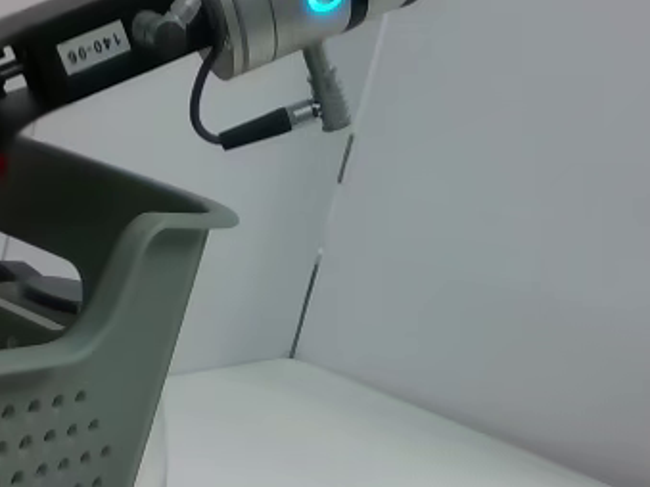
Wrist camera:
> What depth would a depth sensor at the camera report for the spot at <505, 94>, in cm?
Approx. 96.0 cm.
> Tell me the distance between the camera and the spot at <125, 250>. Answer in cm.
Approx. 30.6 cm.
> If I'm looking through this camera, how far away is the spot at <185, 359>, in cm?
Approx. 88.0 cm.
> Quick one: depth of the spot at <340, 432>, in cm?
Approx. 85.1 cm.
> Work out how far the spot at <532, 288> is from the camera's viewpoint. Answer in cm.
Approx. 95.2 cm.
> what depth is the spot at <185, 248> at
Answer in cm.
Approx. 34.3 cm.
